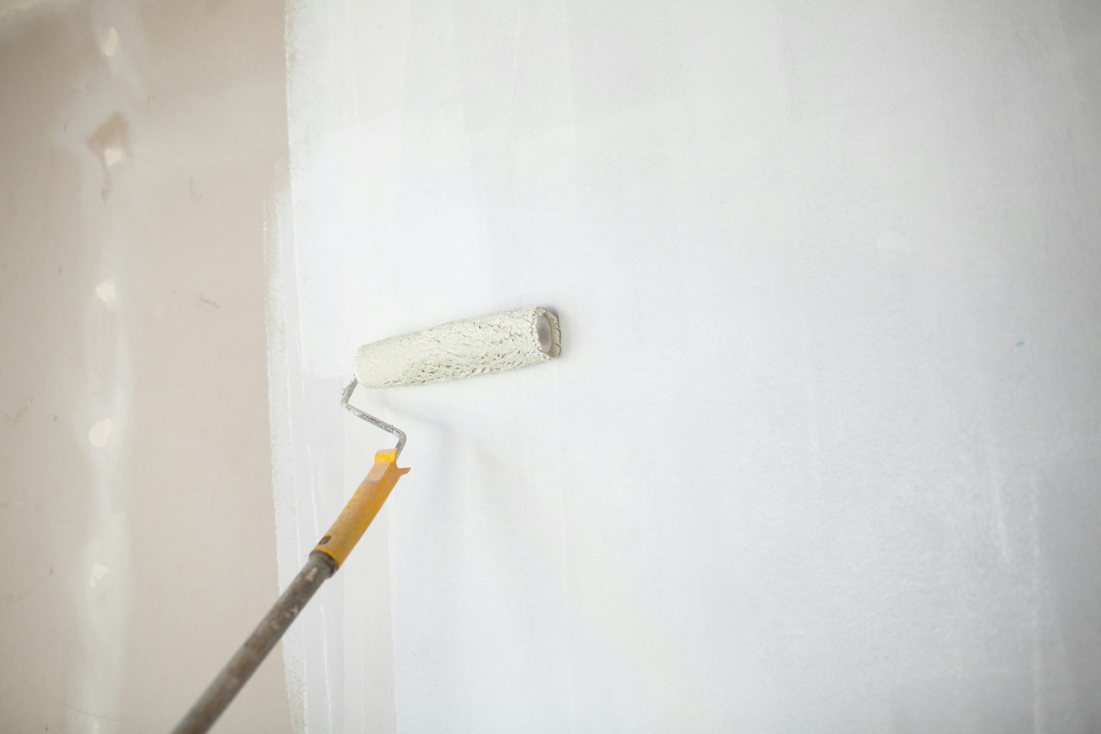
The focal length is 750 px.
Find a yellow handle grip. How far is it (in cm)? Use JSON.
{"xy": [361, 507], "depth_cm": 75.3}
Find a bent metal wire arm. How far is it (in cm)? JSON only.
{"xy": [372, 418], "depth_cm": 83.7}
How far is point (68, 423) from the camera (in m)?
1.068
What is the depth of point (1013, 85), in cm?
67.8
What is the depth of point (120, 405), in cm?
104.0
